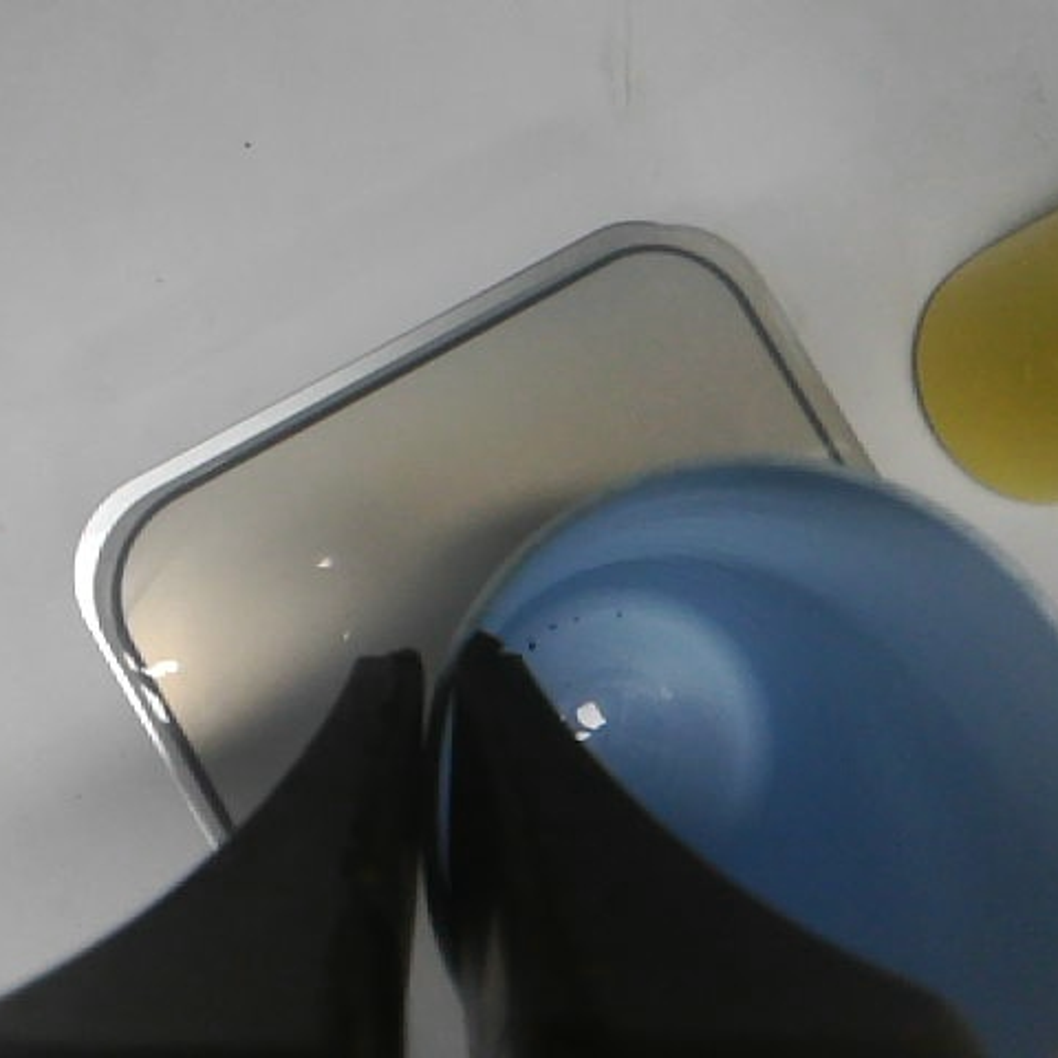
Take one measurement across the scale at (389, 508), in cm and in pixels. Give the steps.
Actual size ≈ 14.0 cm
Opposite edges: (124, 691), (784, 313)
Size in pixels = sqrt((784 - 124)^2 + (691 - 313)^2) = 761 px
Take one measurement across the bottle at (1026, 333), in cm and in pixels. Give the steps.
Actual size ≈ 6.0 cm
Opposite edges: (1026, 223), (1026, 501)
Size in pixels = 501 - 223 = 278 px
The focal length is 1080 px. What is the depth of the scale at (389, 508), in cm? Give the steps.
Distance from the camera = focal length * actual size / size in pixels = 1080 * 14.0 / 761 = 19.9 cm
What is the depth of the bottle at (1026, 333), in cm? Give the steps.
Distance from the camera = focal length * actual size / size in pixels = 1080 * 6.0 / 278 = 23.3 cm
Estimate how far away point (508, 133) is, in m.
0.244
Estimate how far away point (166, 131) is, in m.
0.234
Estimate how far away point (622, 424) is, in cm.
20.2
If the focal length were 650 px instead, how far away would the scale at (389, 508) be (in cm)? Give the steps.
Distance from the camera = focal length * actual size / size in pixels = 650 * 14.0 / 761 = 12.0 cm
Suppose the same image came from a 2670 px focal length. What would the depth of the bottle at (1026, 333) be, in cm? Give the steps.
Distance from the camera = focal length * actual size / size in pixels = 2670 * 6.0 / 278 = 57.6 cm
